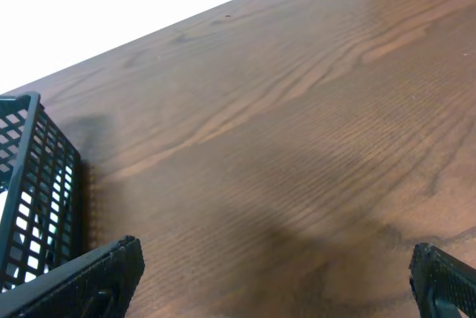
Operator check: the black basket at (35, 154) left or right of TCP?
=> left
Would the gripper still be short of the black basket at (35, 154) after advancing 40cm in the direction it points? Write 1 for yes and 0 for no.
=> 0
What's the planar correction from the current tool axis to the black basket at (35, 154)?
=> left: 20.5cm / down: 2.8cm
